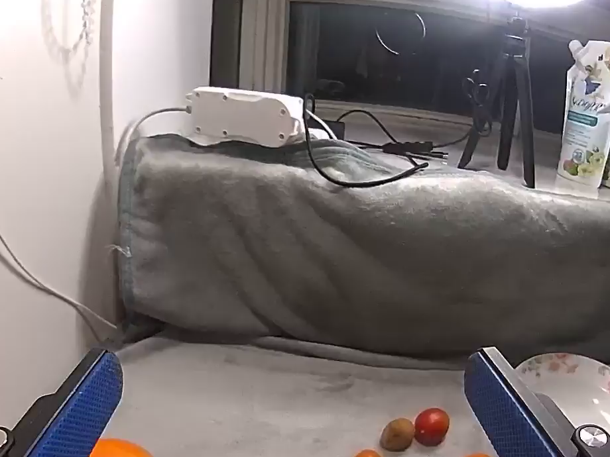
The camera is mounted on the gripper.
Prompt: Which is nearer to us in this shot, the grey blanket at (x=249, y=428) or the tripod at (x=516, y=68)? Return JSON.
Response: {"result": "grey blanket"}

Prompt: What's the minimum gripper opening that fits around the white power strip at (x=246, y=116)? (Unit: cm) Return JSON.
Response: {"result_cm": 5.3}

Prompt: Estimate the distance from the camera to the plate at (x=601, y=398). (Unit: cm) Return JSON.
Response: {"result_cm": 32.2}

